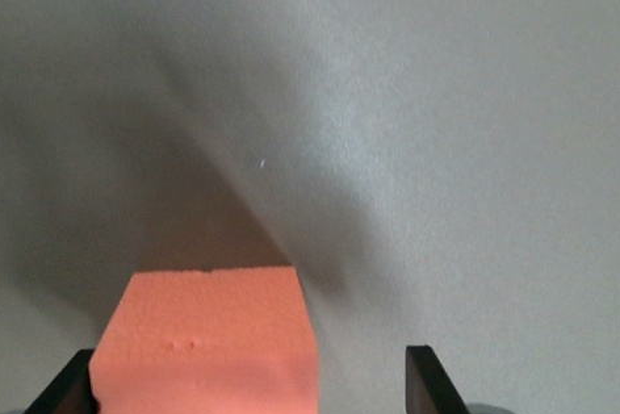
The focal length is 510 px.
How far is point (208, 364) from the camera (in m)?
0.125
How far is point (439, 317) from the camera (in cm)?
19.5
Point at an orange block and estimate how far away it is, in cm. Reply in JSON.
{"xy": [209, 372], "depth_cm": 12.5}
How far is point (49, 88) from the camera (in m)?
0.168
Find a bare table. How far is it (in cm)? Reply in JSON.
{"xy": [459, 50], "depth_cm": 17.8}
